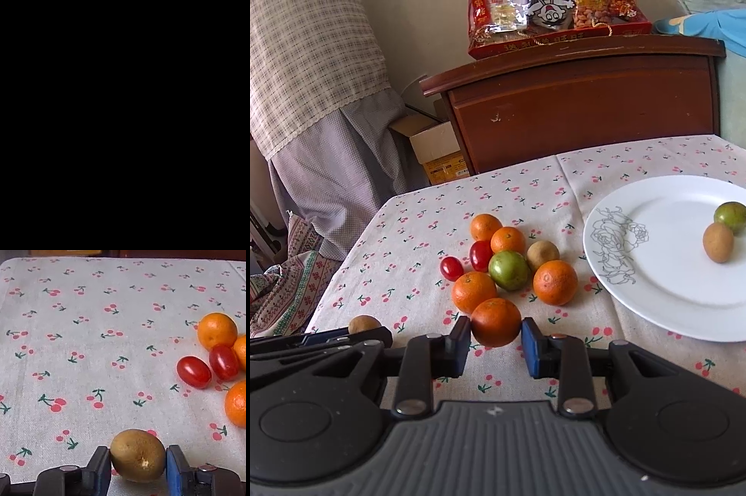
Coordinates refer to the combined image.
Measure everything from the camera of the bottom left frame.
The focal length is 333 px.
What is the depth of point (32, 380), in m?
0.221
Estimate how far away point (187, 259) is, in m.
0.407
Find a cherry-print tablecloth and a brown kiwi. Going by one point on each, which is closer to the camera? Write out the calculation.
Cherry-print tablecloth: pixel (69, 351), depth: about 24.9 cm
Brown kiwi: pixel (138, 454), depth: about 14.3 cm
Compare the depths: 14.3 < 24.9
Answer: brown kiwi
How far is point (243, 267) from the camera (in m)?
0.411
